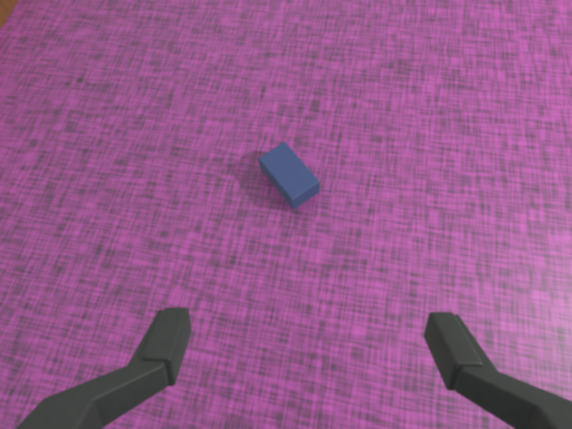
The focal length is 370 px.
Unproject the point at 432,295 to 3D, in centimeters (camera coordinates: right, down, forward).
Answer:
(12.6, 7.0, 32.0)

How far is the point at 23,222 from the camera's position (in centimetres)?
37.5

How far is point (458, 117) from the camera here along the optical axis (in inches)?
15.22

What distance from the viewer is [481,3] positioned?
44.6 centimetres

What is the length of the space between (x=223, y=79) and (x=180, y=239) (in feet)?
0.640

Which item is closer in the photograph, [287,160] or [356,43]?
[287,160]

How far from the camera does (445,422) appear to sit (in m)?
0.283

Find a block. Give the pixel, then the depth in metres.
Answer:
(289, 175), 0.346 metres

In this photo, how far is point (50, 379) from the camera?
0.315 metres

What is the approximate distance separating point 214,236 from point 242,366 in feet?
0.394

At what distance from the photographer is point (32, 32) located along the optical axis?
0.481 meters

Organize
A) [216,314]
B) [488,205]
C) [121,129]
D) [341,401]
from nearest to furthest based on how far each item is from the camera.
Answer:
1. [341,401]
2. [216,314]
3. [488,205]
4. [121,129]

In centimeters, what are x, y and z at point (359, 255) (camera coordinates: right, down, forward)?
(6.7, 3.7, 33.8)

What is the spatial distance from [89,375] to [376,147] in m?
0.338

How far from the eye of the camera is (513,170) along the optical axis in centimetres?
35.9

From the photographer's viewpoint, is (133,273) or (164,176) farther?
(164,176)

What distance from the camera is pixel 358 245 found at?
0.341 m

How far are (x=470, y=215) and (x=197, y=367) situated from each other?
27.9 cm
